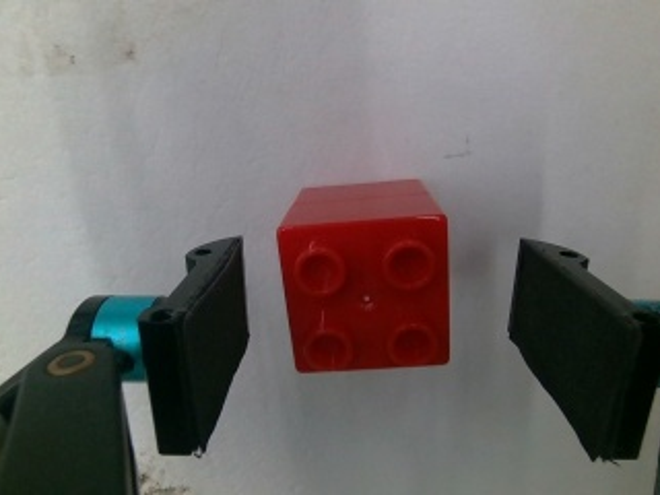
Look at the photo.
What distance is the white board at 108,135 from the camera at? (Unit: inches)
~4.8 in.
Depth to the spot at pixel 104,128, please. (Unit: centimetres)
~12.1 cm.
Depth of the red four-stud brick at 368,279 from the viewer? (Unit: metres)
~0.083 m.
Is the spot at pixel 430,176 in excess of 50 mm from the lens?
Yes.
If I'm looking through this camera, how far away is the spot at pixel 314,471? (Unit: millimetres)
~147 mm.
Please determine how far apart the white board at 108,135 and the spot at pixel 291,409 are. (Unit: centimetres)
~9.6 cm.
